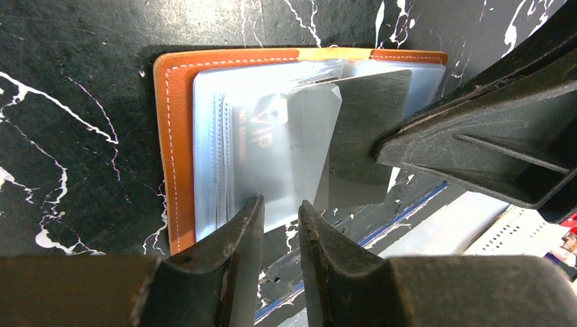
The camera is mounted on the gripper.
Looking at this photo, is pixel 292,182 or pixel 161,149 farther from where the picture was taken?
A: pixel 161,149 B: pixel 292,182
B
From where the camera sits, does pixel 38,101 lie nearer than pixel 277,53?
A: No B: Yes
B
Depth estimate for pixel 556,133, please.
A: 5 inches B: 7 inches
A
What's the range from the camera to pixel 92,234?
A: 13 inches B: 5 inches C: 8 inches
B
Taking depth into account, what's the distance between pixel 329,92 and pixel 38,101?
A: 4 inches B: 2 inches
A
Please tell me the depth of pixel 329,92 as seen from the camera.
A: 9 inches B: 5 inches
B
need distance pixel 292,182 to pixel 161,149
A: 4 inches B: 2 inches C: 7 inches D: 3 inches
D
